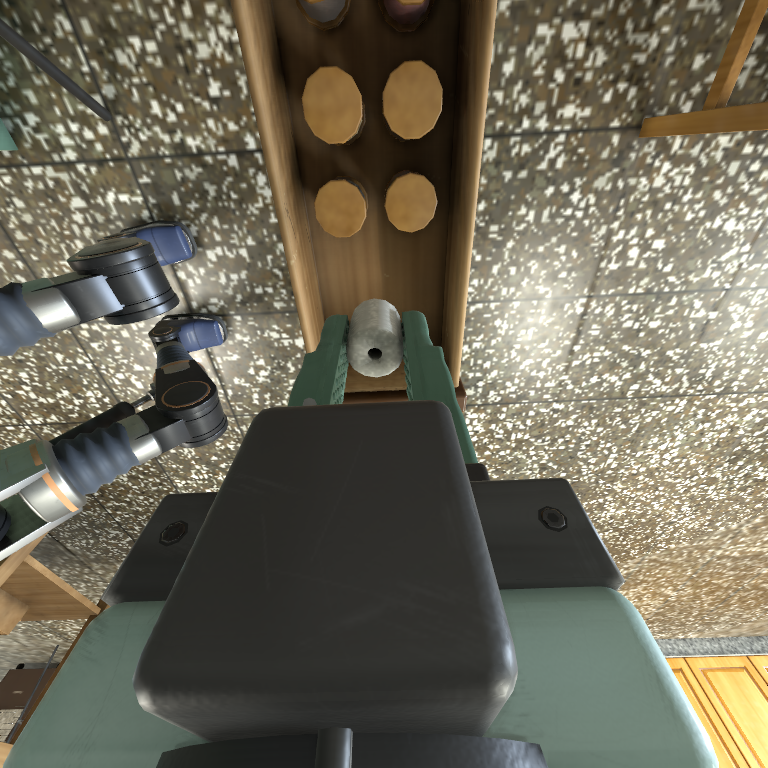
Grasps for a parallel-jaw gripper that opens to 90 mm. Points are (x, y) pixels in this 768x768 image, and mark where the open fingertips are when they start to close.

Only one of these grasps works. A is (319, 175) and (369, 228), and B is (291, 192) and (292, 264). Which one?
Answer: A

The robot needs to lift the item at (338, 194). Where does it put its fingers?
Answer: [[336, 165], [349, 239]]

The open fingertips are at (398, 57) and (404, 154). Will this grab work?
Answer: Yes

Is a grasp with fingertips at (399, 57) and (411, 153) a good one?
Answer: Yes

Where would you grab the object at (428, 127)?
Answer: [[403, 52], [414, 155]]

